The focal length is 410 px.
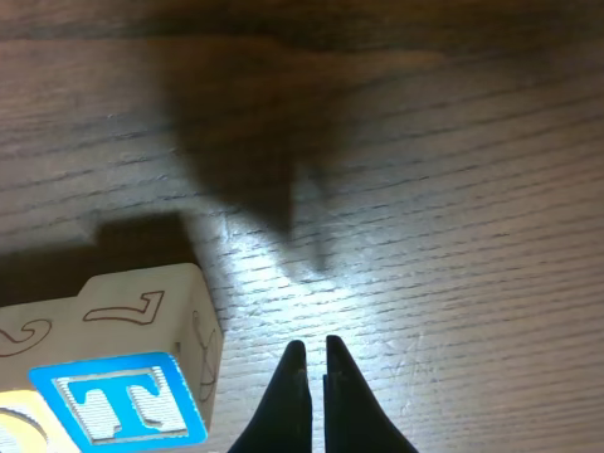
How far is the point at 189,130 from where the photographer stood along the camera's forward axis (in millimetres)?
89

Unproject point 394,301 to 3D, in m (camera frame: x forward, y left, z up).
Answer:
(0.114, -0.026, -0.021)

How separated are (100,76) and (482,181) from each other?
0.289 feet

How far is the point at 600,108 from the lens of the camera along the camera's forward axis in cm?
9.0

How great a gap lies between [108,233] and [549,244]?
113mm

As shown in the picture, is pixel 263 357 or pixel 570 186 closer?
pixel 570 186

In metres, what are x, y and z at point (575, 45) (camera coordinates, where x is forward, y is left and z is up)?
(0.083, -0.057, 0.037)

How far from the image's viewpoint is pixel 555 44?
0.083 metres

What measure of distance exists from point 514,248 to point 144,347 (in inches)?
3.68

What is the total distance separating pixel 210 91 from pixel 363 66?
0.032 m

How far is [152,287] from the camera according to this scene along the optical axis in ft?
0.325

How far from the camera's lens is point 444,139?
92 mm

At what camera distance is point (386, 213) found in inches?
3.96

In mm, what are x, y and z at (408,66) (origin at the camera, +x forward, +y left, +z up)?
(84, -22, 33)

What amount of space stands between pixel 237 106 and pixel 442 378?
0.341 feet

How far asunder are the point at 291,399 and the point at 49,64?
7.9 centimetres

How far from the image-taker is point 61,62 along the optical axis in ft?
0.266

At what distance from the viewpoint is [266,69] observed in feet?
0.273

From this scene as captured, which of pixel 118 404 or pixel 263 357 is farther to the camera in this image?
pixel 263 357

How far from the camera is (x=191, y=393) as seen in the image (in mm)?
89
